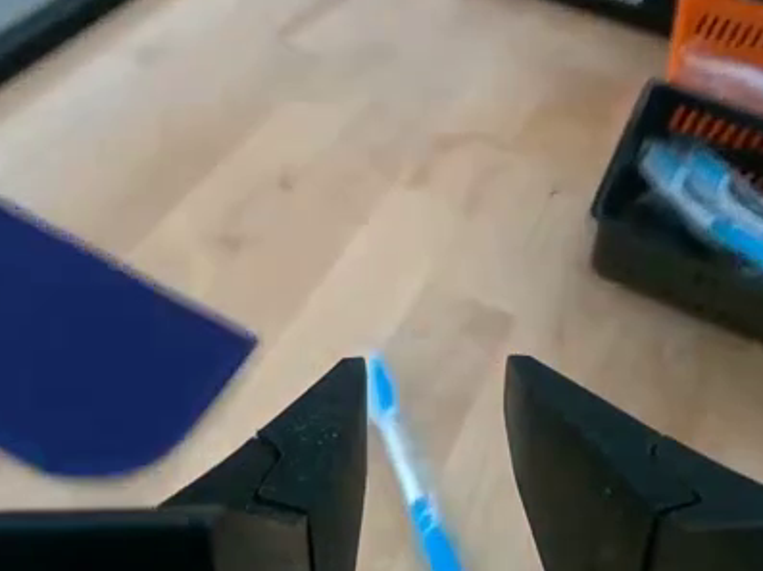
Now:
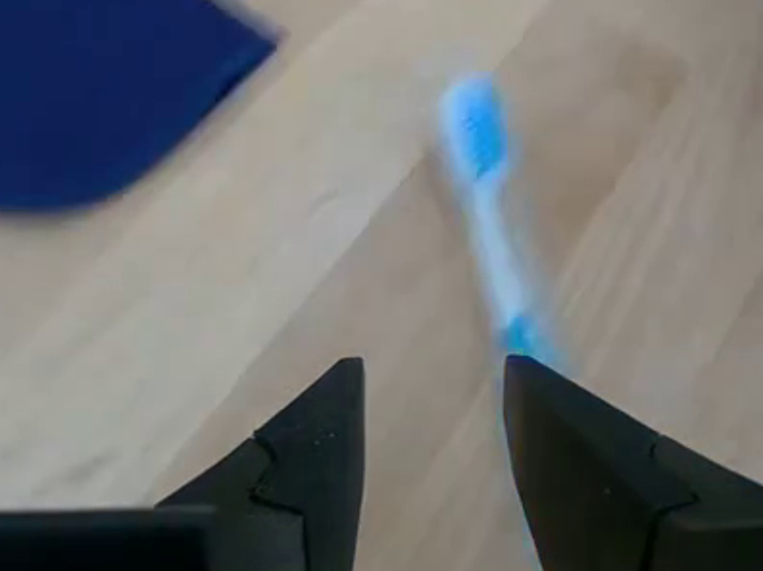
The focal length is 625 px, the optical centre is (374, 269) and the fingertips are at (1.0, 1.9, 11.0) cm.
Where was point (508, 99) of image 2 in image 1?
[395, 361]
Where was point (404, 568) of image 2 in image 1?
out of view
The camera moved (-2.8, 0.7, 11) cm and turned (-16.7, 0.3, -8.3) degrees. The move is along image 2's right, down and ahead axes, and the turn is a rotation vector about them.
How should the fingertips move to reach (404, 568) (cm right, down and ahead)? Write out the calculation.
In image 1: out of view, so can't triangulate
Depth ~ 14.0 cm
Right of the camera = (x - centre x) * depth / focal length = (404 - 374) * 14.0 / 625 = 0.7 cm
Down from the camera = (y - centre y) * depth / focal length = (568 - 269) * 14.0 / 625 = 6.7 cm
From the fingertips = (right, down, depth) - fingertips = (0.7, 6.7, 14.0) - (1.0, 1.9, 11.0) = (-0.3, 4.8, 3.0) cm
Between the fingers? no
